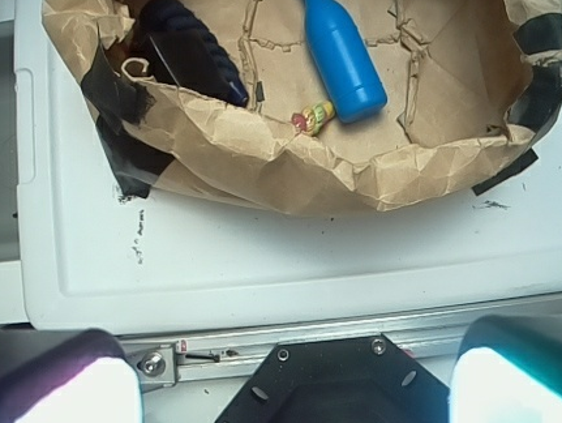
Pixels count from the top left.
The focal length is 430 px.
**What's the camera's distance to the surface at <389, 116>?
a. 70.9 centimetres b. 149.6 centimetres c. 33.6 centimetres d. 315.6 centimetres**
c

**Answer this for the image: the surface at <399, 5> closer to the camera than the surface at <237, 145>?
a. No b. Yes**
a

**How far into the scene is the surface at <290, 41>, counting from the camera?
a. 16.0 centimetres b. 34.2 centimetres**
b

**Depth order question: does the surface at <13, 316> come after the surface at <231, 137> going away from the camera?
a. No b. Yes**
b

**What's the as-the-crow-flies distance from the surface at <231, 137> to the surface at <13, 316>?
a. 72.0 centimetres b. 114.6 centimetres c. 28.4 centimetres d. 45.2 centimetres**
c

